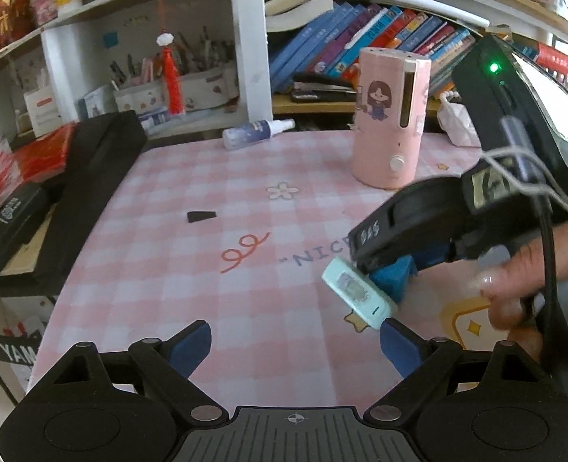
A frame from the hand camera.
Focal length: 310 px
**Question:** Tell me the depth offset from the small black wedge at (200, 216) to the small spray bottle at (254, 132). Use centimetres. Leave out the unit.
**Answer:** 12.4

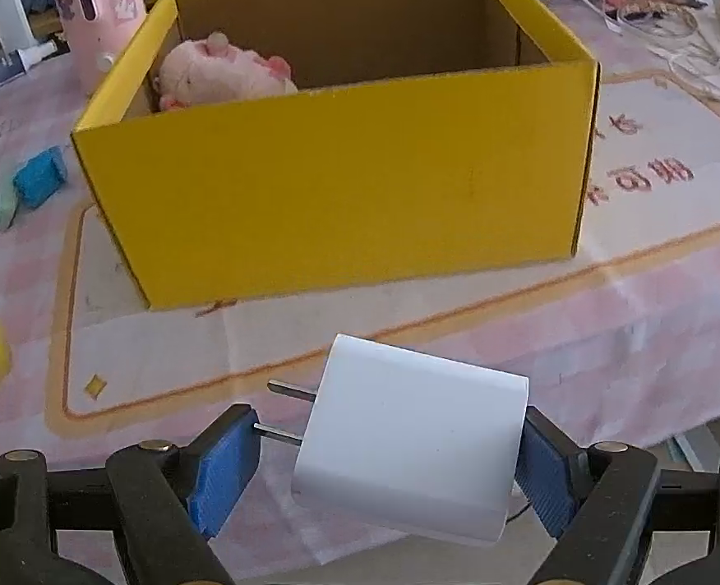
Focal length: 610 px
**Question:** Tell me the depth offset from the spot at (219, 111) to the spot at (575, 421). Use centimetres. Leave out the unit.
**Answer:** 9.9

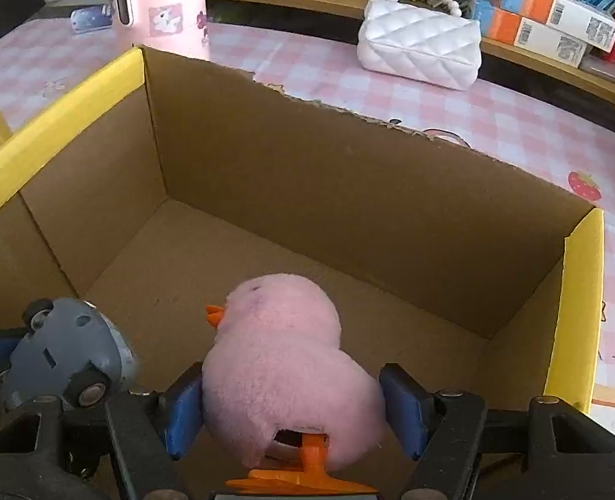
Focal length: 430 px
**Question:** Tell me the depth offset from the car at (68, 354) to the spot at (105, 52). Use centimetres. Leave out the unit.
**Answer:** 31.6

